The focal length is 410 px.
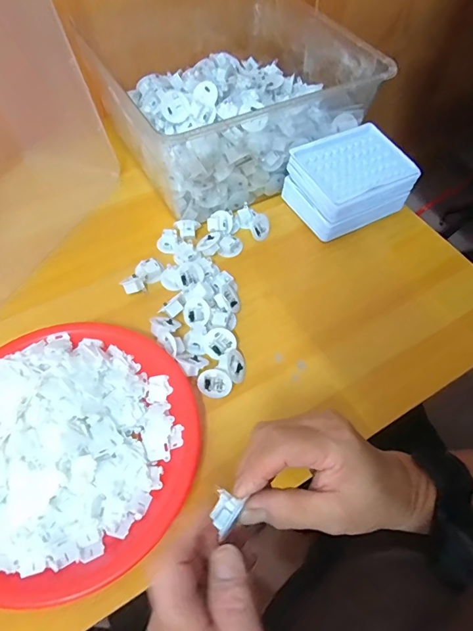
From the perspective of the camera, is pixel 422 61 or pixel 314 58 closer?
pixel 314 58

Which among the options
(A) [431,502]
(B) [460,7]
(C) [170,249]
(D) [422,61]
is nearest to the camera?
(A) [431,502]

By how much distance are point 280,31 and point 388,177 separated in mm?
310

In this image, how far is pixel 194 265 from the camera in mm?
460

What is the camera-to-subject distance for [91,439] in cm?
35.2

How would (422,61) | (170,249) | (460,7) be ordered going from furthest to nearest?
(422,61)
(460,7)
(170,249)

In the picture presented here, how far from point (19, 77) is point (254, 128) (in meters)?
0.315

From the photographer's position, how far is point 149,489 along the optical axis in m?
0.346

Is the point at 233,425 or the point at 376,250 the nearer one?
the point at 233,425

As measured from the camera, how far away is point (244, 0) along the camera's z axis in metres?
0.613

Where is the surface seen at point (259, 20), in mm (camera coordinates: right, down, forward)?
(35, -441, 615)

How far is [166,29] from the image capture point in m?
0.607

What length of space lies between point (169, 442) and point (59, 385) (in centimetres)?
11.2

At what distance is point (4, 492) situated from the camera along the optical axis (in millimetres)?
333

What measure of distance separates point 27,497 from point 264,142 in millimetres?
424

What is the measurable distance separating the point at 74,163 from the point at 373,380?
1.596 feet

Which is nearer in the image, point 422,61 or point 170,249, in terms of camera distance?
point 170,249

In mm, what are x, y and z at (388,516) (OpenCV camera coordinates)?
(96, 128, 261)

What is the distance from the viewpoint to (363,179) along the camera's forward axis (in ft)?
1.593

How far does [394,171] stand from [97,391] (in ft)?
1.361

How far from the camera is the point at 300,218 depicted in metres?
0.532

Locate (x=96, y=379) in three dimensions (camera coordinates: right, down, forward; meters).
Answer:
(-0.130, 0.060, 0.383)

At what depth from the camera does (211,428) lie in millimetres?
388
